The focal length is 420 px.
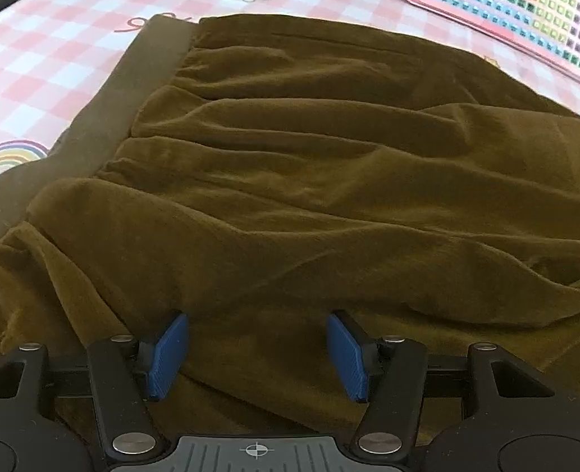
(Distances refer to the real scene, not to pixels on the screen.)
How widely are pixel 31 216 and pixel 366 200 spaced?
142mm

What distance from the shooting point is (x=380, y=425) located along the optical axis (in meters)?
0.07

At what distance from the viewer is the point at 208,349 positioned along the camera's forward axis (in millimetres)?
140

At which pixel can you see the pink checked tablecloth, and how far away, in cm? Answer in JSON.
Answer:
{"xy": [44, 45], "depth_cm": 27.0}

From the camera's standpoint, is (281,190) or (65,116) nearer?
(281,190)

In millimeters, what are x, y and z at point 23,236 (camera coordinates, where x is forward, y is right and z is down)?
(133, -98, 1)

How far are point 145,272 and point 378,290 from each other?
0.279 feet

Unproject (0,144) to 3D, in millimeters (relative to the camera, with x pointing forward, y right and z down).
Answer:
(210, -178, -56)

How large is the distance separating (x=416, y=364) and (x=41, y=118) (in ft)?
0.83

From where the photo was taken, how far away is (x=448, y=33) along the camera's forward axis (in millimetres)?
370

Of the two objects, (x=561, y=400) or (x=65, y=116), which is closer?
(x=561, y=400)

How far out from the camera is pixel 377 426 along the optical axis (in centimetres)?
6.7

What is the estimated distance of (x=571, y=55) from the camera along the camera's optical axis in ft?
1.22

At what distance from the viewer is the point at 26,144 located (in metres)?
0.21

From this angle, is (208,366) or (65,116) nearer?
(208,366)

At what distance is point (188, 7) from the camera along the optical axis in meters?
0.32

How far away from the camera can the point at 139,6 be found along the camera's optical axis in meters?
0.32

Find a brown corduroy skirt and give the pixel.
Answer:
(314, 180)

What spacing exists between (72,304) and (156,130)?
0.10 meters
